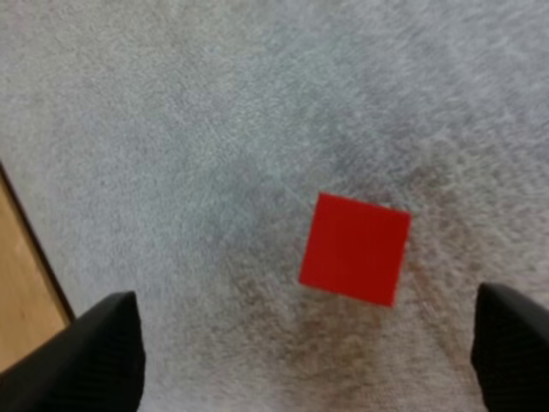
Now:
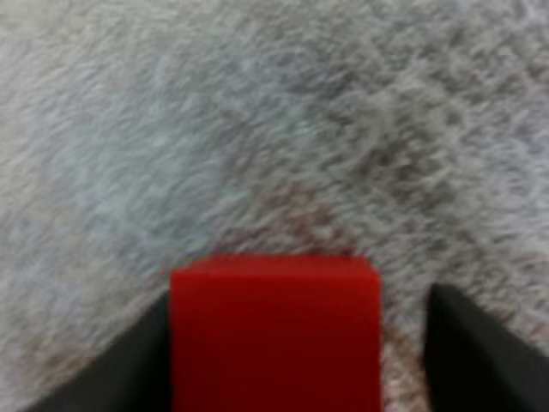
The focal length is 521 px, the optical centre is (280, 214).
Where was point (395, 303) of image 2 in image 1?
[418, 249]
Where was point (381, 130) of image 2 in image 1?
[423, 159]
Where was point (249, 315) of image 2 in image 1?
[354, 220]
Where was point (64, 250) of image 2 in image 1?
[244, 193]
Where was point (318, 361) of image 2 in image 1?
[383, 246]
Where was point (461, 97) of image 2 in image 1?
[467, 149]
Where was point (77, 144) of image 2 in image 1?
[262, 140]
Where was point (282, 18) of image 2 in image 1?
[381, 95]
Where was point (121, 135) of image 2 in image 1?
[286, 139]
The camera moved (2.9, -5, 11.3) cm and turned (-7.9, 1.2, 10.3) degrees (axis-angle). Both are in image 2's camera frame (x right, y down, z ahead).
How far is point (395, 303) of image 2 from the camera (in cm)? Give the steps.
Match in image 1: (418, 249)
Lens distortion: small
With the camera's turn undone = (418, 249) rotated by (7.9, -1.2, -10.3) degrees = (404, 153)
Shift in y = 153 - 303 = -150 px
Pixels from centre = 153 - 214 = -61 px
Depth = (focal length * move down - pixels from centre * move ahead) / shift = (521 * (-5) - (-61) * 11.3) / (-150) = (-2605 - (-689.3)) / (-150) = -1915.7 / (-150) = 12.8 cm
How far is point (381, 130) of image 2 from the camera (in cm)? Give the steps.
Match in image 1: (423, 159)
Lens distortion: small
With the camera's turn undone = (423, 159) rotated by (7.9, -1.2, -10.3) degrees = (396, 61)
Shift in y = 61 - 130 = -69 px
Pixels from centre = 61 - 214 = -153 px
Depth = (focal length * move down - pixels from centre * move ahead) / shift = (521 * (-5) - (-153) * 11.3) / (-69) = (-2605 - (-1728.9)) / (-69) = -876.1 / (-69) = 12.7 cm
